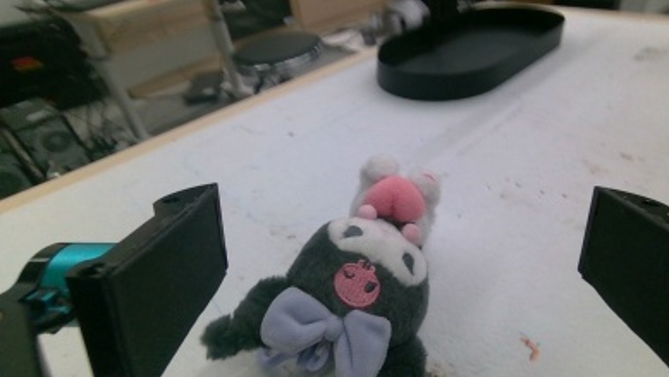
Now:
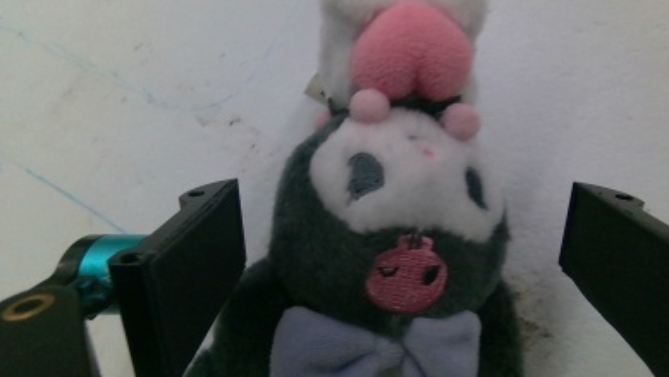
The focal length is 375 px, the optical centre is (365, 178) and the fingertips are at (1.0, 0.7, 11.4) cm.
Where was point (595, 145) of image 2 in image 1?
[509, 298]
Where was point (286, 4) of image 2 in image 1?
[346, 190]
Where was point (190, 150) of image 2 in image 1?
[257, 245]
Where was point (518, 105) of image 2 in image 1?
[465, 266]
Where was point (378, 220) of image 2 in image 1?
[352, 247]
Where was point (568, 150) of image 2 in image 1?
[491, 297]
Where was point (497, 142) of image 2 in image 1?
[447, 282]
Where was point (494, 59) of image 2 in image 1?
[457, 239]
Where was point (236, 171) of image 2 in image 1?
[280, 261]
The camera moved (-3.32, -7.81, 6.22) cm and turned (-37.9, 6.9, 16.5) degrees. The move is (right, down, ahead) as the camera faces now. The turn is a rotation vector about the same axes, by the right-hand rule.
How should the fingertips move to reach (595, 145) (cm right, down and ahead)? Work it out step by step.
Match in image 1: (509, 298)
Lens distortion: small
Corrected for the turn = (509, 298) rotated by (37.9, -6.9, -16.5) degrees = (455, 3)
Disparity in y = 3 - 145 = -142 px
Pixels from centre = 3 - 178 = -175 px
Depth = (focal length * move down - pixels from centre * move ahead) / disparity = (375 * (-7.81) - (-175) * 6.22) / (-142) = (-2928.75 - (-1088.5)) / (-142) = -1840.25 / (-142) = 13.0 cm
Right of the camera = (x - centre x) * depth / focal length = (595 - 365) * 13.0 / 375 = 8.0 cm
Down from the camera = (y - centre y) * depth / focal length = (145 - 178) * 13.0 / 375 = -1.1 cm
From the fingertips = (right, down, depth) - fingertips = (8.0, -1.1, 13.0) - (1.0, 0.7, 11.4) = (7.0, -1.8, 1.6) cm
Between the fingers? no
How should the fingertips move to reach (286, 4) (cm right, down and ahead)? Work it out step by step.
Match in image 1: (346, 190)
Lens distortion: small
Corrected for the turn = (346, 190) rotated by (37.9, -6.9, -16.5) degrees = (252, -78)
Disparity in y = -78 - 4 = -82 px
Pixels from centre = -78 - 178 = -256 px
Depth = (focal length * move down - pixels from centre * move ahead) / disparity = (375 * (-7.81) - (-256) * 6.22) / (-82) = (-2928.75 - (-1592.32)) / (-82) = -1336.43 / (-82) = 16.3 cm
Right of the camera = (x - centre x) * depth / focal length = (286 - 365) * 16.3 / 375 = -3.4 cm
Down from the camera = (y - centre y) * depth / focal length = (4 - 178) * 16.3 / 375 = -7.6 cm
From the fingertips = (right, down, depth) - fingertips = (-3.4, -7.6, 16.3) - (1.0, 0.7, 11.4) = (-4.4, -8.3, 4.9) cm
Between the fingers? no
